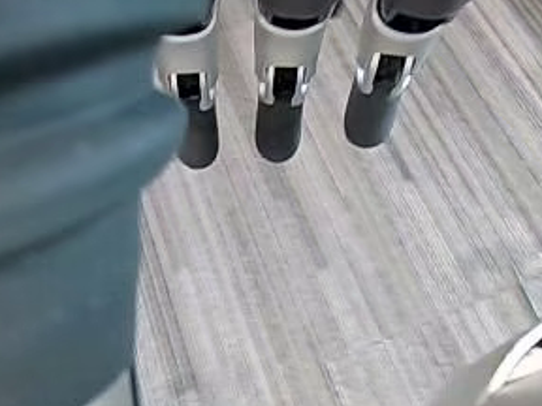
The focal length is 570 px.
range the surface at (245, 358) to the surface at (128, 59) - 583 mm
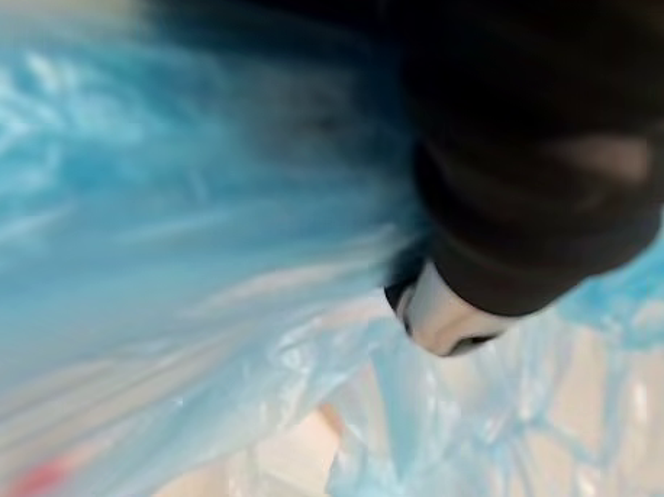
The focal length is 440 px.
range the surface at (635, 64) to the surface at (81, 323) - 112 mm
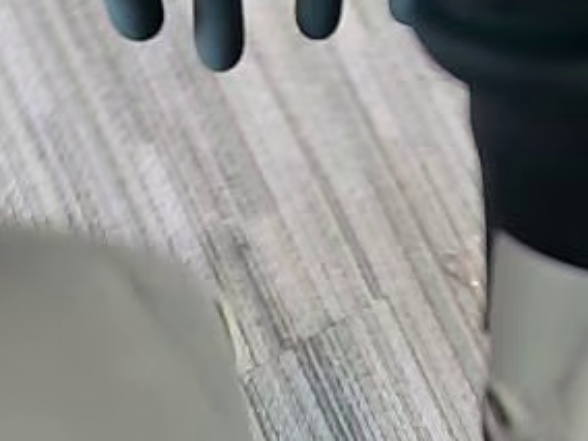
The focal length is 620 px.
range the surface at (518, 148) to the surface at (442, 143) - 565 mm
